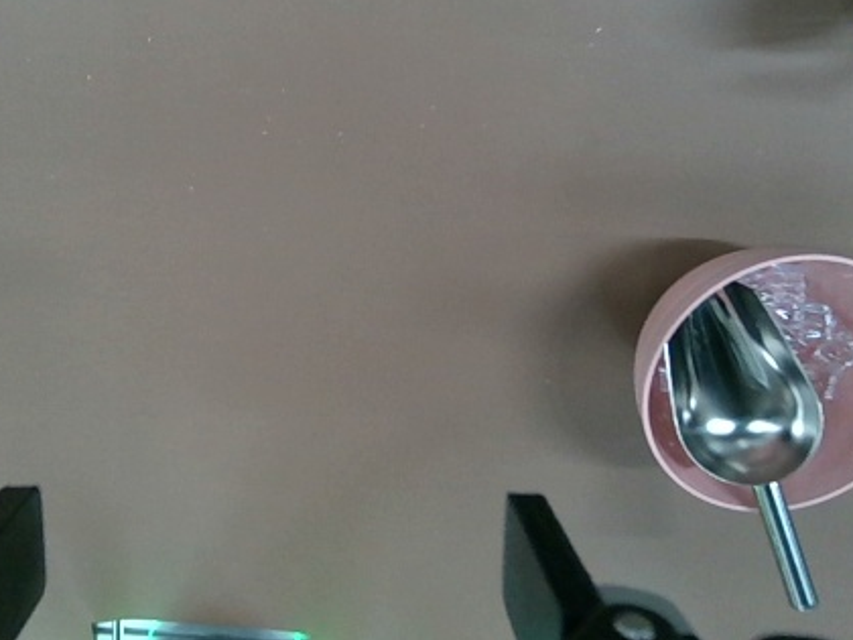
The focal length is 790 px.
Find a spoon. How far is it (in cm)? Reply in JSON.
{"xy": [748, 413], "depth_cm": 56.0}
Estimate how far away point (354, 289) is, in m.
0.616
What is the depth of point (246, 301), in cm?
61.9
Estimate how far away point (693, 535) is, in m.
0.685
